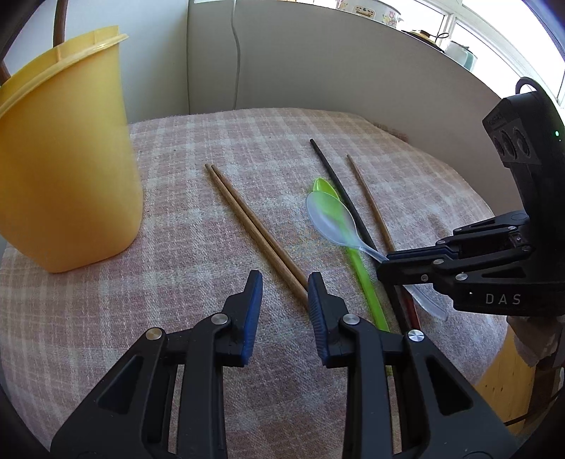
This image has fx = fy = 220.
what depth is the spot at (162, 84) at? 14.1 inches
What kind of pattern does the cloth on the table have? It has a checked pattern of fine crossing lines.
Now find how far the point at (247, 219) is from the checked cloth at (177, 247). 2.2 inches
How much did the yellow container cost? I can't tell what the yellow container cost from a photo.
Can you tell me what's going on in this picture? Black gripper fingers reach over a cloth-covered table where thin brown sticks, a dark stick, a green utensil and a clear plastic spoon lie, with a yellow container on the left and another black gripper on the right.
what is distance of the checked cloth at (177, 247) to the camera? 5.4 inches
